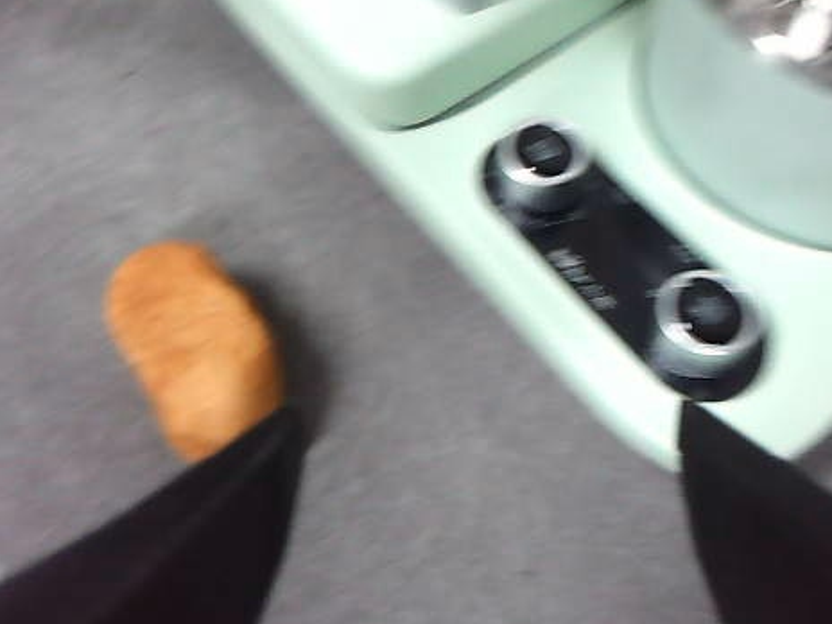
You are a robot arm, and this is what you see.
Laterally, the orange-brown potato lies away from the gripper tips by 0.110 m to the left.
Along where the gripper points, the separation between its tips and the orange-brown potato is 0.162 m.
